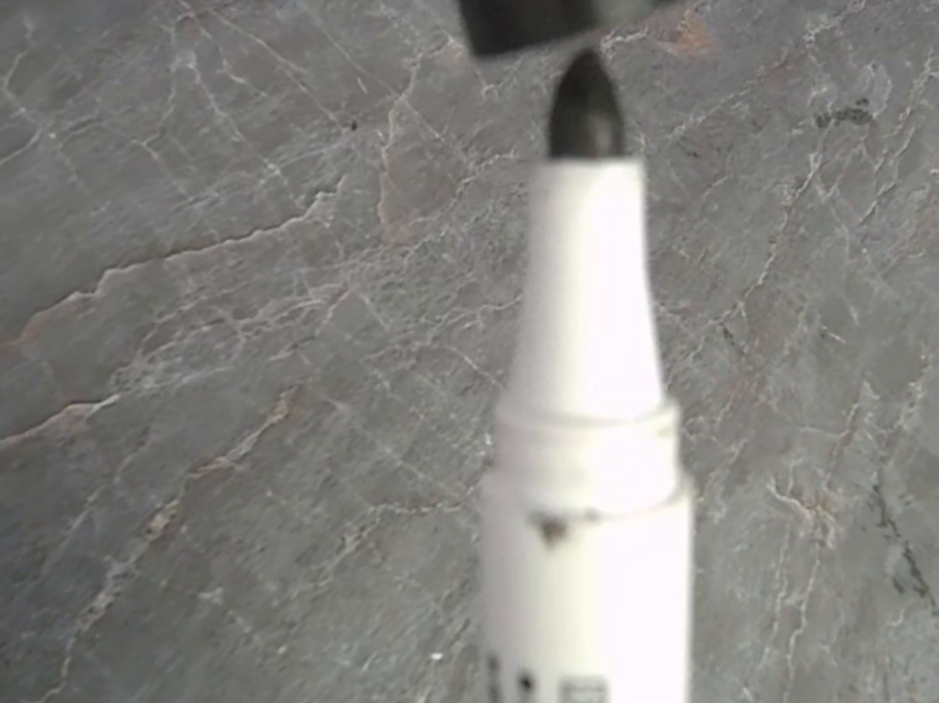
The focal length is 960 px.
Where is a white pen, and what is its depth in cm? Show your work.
Position in the image: (587, 505)
Edges: (482, 664), (691, 664)
Size in the image = 691 − 482 = 209 px
Physical size ≈ 1.3 cm
Distance = focal length × physical size / size in the image = 960 × 1.3 / 209 = 6.0 cm
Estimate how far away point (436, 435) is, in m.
0.215
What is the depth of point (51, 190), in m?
0.201
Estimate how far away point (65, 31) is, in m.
0.215
